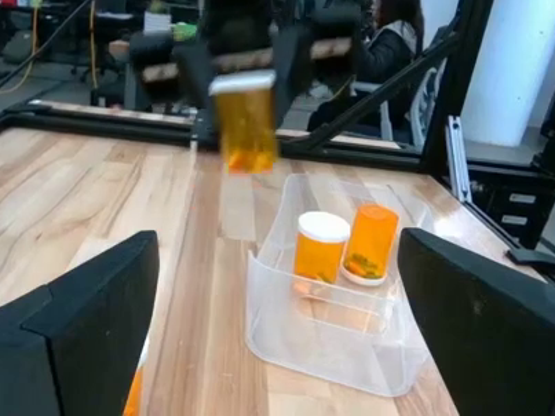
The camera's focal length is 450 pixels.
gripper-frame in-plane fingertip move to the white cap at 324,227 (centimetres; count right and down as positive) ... +5.9, +12.1
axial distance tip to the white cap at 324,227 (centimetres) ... 25.1
